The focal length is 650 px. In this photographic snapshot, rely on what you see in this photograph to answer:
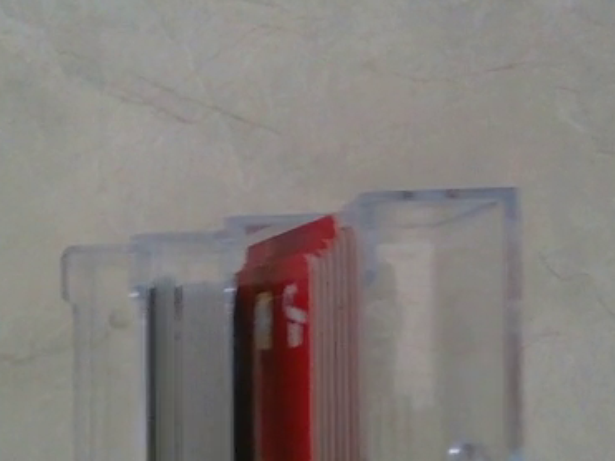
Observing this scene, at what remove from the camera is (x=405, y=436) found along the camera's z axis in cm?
18.9

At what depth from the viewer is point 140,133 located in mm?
203

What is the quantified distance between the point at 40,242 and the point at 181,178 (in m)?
0.048

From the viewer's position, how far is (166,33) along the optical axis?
8.14 inches

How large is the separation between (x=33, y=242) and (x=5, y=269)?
1.2 cm

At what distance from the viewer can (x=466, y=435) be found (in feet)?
0.621

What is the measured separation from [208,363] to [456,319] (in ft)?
0.324

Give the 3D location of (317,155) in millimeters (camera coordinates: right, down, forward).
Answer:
(3, -23, 201)

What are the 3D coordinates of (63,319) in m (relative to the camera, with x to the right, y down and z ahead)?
(-0.075, 0.027, 0.196)

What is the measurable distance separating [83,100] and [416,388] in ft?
0.444

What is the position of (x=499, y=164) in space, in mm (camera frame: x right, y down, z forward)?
(57, -19, 200)

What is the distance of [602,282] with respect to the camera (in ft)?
0.637

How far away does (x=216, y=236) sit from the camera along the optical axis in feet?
0.650

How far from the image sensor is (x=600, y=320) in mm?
193

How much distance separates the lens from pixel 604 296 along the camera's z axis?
0.636ft

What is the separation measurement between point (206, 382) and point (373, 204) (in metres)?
0.097

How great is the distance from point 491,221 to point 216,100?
0.299 feet

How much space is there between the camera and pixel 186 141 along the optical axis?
0.202m
